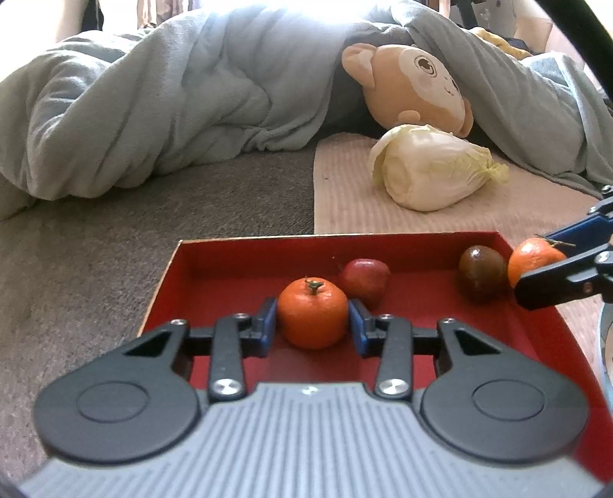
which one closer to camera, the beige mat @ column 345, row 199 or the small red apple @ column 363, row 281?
The closer one is the small red apple.
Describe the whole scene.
Two black grippers each hold a small orange citrus fruit at a red tray that also contains two darker, reddish round items. Behind the tray, a pale leafy vegetable and a monkey plush sit near a beige mat on a grey surface. A rumpled grey-blue blanket stretches across the back under bright light.
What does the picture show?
A gripper holds an orange citrus fruit over a red tray, with another gripper holding a similar fruit at the right.
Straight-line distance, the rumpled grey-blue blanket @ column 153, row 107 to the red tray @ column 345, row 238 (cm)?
About 25.2 cm.
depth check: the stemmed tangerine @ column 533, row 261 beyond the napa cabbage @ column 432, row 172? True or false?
false
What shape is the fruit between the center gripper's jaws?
It is round and slightly flattened.
